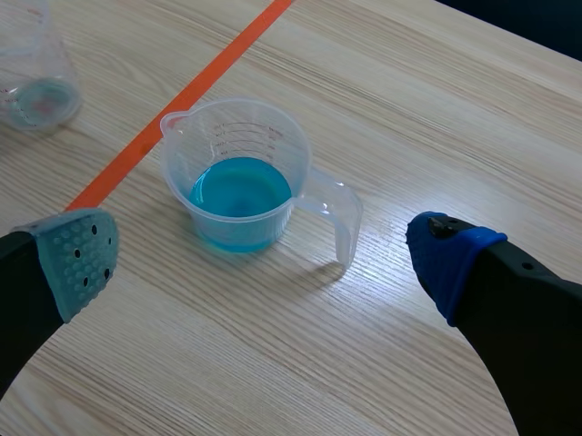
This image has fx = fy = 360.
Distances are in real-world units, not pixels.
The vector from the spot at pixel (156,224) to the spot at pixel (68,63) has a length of 7.8 inches.
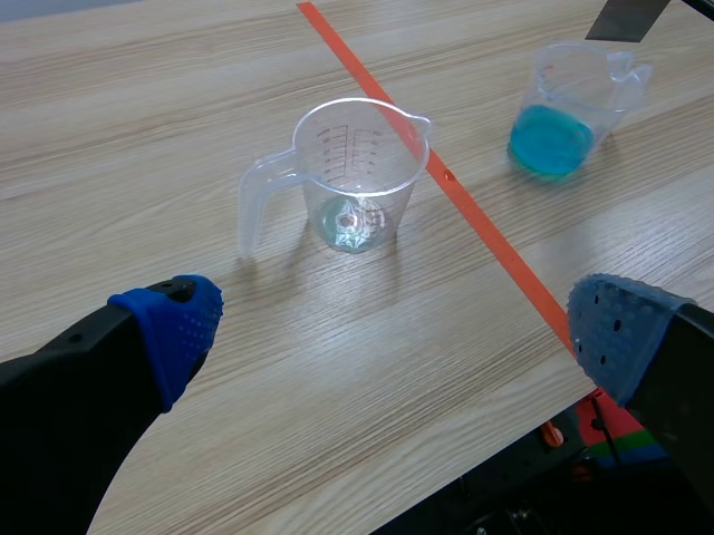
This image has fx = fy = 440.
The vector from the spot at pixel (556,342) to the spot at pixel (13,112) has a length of 20.2 inches.
